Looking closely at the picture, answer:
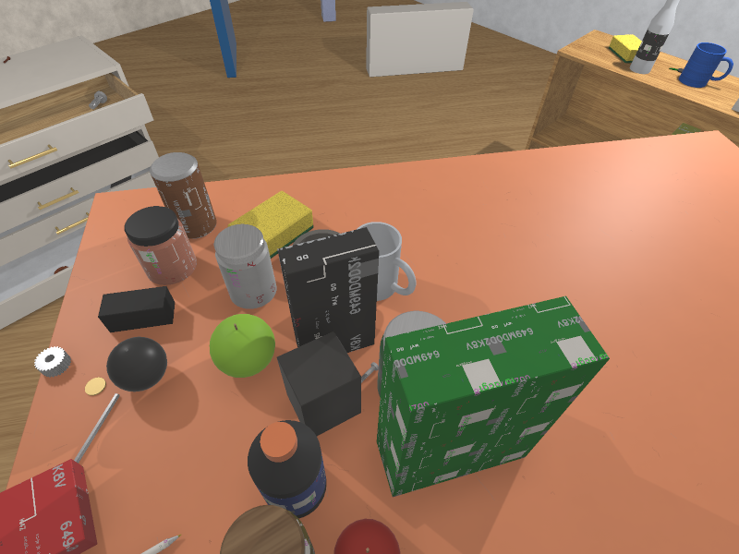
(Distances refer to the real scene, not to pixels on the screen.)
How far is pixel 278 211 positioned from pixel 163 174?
170 millimetres

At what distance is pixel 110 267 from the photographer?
0.677 meters

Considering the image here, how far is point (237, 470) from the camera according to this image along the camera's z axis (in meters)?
0.494

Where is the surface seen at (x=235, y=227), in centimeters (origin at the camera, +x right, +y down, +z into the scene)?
(-17.4, -6.4, 58.1)

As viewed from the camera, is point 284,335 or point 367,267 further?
point 284,335

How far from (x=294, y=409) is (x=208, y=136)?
205.7 cm

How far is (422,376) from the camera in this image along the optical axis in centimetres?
32.3

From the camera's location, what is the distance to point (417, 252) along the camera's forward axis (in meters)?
0.708

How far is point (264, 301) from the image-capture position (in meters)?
0.625

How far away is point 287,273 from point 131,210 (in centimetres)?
46.9

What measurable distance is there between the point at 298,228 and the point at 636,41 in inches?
54.84

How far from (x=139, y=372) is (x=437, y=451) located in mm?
344

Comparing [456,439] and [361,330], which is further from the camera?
[361,330]

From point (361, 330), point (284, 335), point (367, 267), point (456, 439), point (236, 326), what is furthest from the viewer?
point (284, 335)

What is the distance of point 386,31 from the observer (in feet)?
8.189

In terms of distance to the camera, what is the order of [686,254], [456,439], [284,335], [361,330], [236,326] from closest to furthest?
[456,439]
[236,326]
[361,330]
[284,335]
[686,254]

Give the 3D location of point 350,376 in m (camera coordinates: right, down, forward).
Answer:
(-0.020, 0.103, 0.465)

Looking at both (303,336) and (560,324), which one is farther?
(303,336)

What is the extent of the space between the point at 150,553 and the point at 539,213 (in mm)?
712

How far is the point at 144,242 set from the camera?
586 mm

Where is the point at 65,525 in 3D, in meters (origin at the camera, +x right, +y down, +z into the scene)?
(-0.292, 0.239, 0.431)

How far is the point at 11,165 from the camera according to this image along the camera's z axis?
4.128 ft

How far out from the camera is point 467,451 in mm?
424
